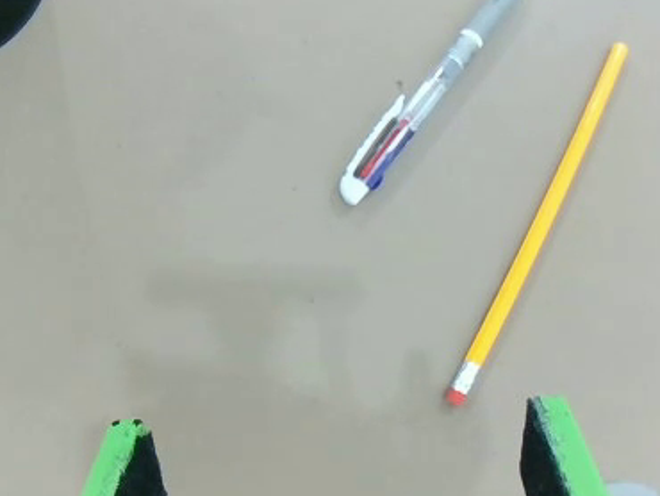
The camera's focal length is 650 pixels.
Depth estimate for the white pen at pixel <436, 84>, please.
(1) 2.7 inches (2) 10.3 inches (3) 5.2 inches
2
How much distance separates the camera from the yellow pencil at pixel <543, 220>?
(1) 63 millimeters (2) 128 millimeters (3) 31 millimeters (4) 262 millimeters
4
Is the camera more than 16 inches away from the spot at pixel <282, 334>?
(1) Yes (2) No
2
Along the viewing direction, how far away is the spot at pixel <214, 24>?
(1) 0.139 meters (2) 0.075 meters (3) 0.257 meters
3
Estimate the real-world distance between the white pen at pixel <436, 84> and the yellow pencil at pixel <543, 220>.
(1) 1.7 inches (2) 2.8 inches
2
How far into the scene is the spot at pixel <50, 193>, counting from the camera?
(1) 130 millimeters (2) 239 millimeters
2
